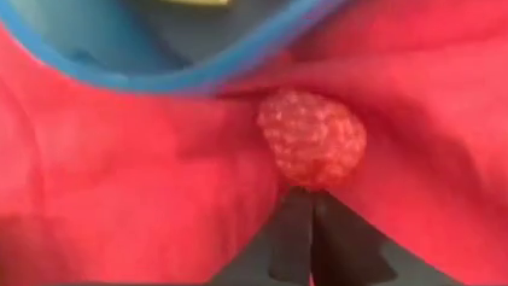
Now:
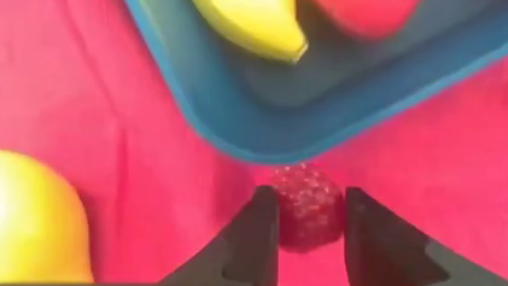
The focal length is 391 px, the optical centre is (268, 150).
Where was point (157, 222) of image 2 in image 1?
[87, 243]
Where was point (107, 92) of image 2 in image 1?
out of view
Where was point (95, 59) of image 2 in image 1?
out of view
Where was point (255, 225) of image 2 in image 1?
on the gripper
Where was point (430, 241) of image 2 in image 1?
on the gripper
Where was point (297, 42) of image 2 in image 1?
out of view
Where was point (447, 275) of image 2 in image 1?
on the gripper
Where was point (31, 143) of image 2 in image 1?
out of view
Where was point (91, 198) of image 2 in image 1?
out of view
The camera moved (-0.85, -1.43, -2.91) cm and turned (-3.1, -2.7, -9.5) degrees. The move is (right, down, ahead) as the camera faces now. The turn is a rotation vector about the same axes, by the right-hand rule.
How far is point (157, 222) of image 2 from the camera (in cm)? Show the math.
Same point in image 1: (87, 243)
Lens distortion: small
Without the rotation = (87, 243) rotated by (3.1, 2.7, 9.5) degrees = (100, 191)
Parallax in x = 100 − 157 = -57 px
Pixels from centre = 100 − 268 = -168 px
Depth = (focal length × move right − pixels from centre × move ahead) / parallax = (391 × (-0.85) − (-168) × (-2.91)) / (-57) = (-332.35 − 488.88) / (-57) = -821.23 / (-57) = 14.4 cm
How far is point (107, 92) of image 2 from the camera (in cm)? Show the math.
Same point in image 1: out of view, so can't triangulate
Depth ≈ 13.8 cm
